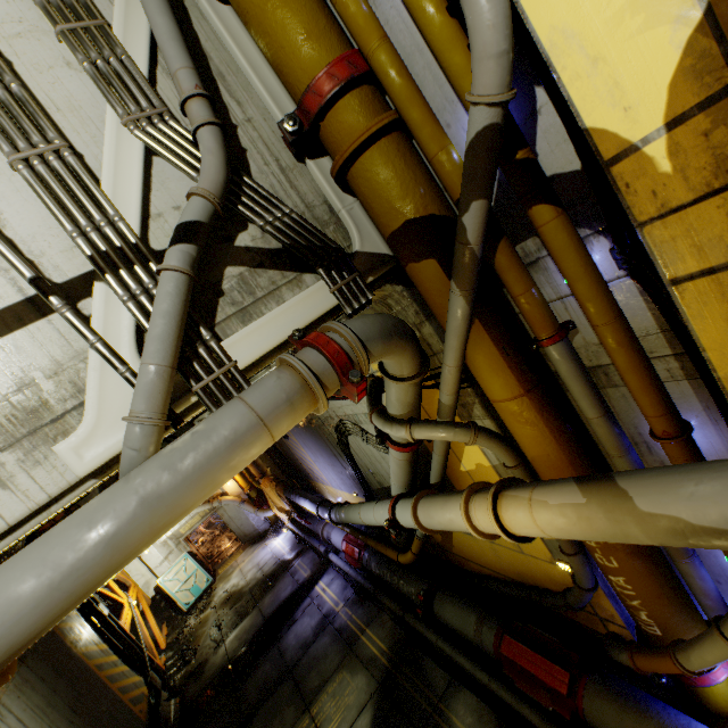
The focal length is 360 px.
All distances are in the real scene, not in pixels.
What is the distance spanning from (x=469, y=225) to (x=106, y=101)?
3382 millimetres

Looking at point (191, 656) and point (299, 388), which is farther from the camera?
point (191, 656)

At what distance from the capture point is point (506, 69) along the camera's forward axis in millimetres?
2236

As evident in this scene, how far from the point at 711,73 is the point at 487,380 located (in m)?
2.77

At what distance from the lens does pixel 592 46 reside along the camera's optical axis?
7.05ft

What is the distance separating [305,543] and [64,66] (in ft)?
53.0

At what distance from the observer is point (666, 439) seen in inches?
129

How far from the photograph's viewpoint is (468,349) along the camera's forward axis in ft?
13.0

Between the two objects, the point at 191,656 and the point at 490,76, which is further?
the point at 191,656

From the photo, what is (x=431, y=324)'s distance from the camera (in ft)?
15.3

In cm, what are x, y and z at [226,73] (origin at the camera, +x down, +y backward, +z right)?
(-305, -382, -144)

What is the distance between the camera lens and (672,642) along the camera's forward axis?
13.4ft

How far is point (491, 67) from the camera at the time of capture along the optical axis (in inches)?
87.4

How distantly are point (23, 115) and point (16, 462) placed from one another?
2635 millimetres

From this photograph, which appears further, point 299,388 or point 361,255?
point 361,255

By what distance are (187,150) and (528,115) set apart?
9.90ft

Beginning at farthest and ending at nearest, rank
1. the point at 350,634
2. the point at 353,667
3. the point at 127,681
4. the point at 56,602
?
the point at 127,681, the point at 350,634, the point at 353,667, the point at 56,602

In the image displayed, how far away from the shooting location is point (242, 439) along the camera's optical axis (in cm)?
275

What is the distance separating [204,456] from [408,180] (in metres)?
3.05

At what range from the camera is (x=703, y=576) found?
4000 millimetres

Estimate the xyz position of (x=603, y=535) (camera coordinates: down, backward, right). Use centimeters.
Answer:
(127, -270, 178)

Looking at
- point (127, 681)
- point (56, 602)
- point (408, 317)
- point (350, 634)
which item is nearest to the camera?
point (56, 602)

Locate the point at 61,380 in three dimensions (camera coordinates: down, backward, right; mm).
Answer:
(126, -2773, -2301)
